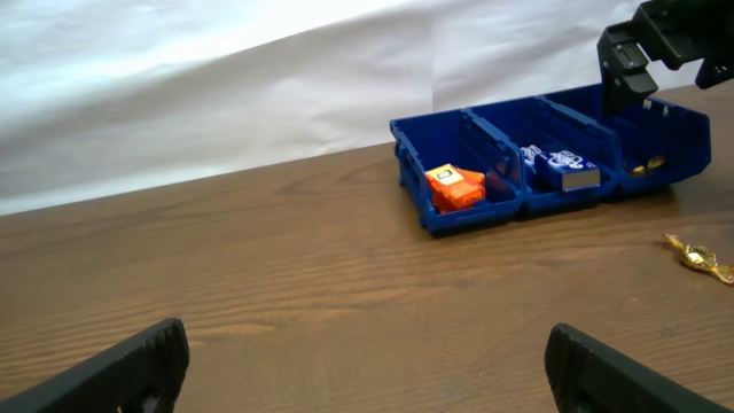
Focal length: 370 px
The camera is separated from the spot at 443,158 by 51.2 centimeters.
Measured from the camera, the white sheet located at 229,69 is 54.1 centimeters away.
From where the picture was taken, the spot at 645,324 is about 27.5 centimeters away.
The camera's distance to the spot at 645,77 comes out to 31.0 centimeters.
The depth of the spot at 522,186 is 36.6 centimeters.
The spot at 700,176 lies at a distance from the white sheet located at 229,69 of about 61.5 centimeters.
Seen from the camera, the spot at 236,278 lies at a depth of 38.7 centimeters.
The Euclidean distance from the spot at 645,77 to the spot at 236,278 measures 41.9 centimeters.
